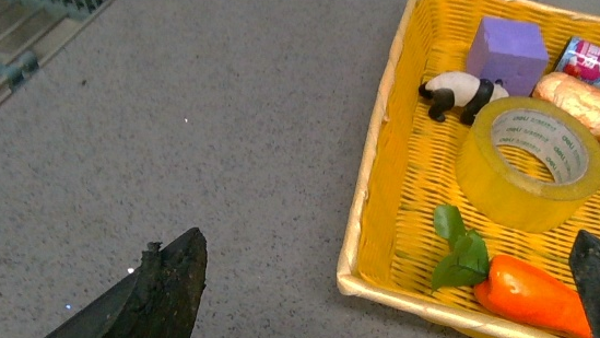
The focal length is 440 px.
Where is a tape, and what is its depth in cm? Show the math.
Pixel: (525, 202)
Opposite edges: (468, 134), (589, 197)
Size in pixels = sqrt((589 - 468)^2 + (197 - 134)^2) = 136 px
True size ≈ 10.2 cm
Depth = focal length * true size / size in pixels = 440 * 10.2 / 136 = 33.0 cm
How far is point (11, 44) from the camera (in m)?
0.466
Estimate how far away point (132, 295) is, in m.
0.074
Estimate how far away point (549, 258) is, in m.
0.353
